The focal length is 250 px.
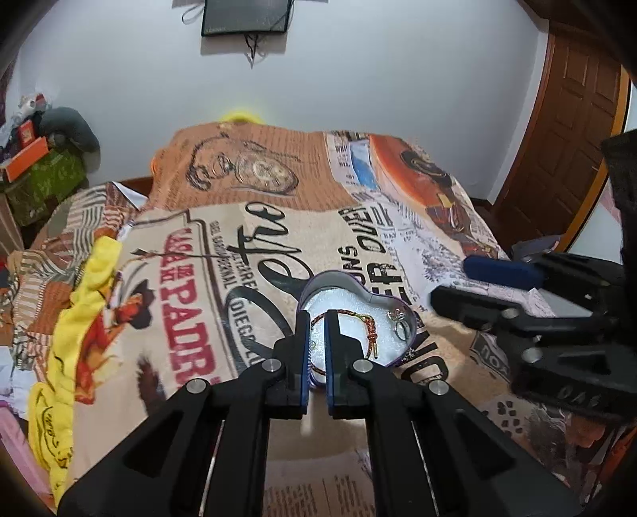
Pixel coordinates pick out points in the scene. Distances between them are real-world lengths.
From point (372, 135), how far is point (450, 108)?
1.06 metres

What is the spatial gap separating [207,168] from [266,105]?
2.913ft

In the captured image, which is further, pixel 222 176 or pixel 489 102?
pixel 489 102

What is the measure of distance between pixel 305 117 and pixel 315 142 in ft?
2.21

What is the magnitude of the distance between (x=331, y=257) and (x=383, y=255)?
2.77 inches

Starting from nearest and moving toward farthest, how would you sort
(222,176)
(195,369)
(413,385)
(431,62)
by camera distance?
(413,385) < (195,369) < (222,176) < (431,62)

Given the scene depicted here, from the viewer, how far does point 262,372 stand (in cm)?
7.7

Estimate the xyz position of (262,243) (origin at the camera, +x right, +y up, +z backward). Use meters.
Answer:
(-0.069, 0.016, -0.292)

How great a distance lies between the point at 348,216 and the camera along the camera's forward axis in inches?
13.59

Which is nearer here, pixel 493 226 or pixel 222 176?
pixel 222 176

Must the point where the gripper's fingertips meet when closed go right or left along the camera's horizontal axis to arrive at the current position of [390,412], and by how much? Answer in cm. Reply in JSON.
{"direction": "right", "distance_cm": 2.1}

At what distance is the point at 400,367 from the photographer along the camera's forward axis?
0.615ft

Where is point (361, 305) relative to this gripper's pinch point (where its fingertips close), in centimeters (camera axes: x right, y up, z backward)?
(3.7, -0.8, -7.9)

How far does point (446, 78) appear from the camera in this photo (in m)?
1.04

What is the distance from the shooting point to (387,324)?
19.8 cm

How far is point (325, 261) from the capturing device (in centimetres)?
25.7

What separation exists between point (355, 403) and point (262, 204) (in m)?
0.32

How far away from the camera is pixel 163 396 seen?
13.6cm

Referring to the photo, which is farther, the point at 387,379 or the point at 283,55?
the point at 283,55

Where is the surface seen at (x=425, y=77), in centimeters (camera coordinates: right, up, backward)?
(61.6, 103.5, -103.6)

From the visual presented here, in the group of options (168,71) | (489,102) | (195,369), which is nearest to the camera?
(195,369)

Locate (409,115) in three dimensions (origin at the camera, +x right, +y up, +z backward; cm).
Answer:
(53.4, 83.7, -121.3)

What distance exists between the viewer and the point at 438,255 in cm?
30.7

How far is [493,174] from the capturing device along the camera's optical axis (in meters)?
1.65

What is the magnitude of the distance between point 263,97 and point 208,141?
81.8cm

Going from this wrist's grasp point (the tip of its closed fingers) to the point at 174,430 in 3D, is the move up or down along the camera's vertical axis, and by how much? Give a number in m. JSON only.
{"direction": "down", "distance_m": 0.018}

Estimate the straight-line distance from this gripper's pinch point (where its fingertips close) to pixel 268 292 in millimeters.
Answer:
103
